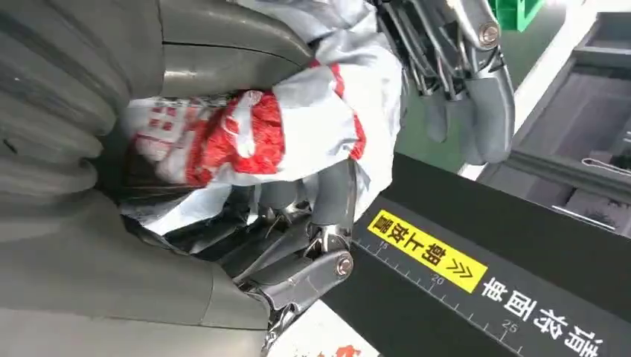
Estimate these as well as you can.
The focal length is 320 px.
Pixel [356, 309] is how far from the camera?
=> about 27.6 cm
